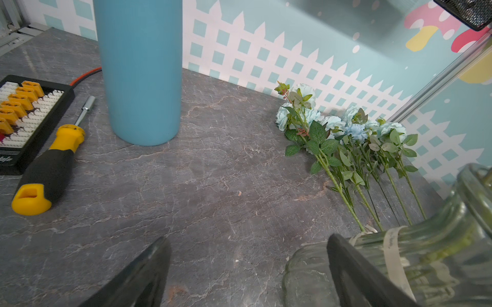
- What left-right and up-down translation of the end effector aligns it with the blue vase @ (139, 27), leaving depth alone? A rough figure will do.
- 103 millimeters to the left / 111 millimeters up.
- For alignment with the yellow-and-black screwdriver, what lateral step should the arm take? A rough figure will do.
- 205 millimeters to the left.
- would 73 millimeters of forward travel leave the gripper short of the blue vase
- Yes.
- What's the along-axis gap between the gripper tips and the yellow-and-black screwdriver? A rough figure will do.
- 79 millimeters.
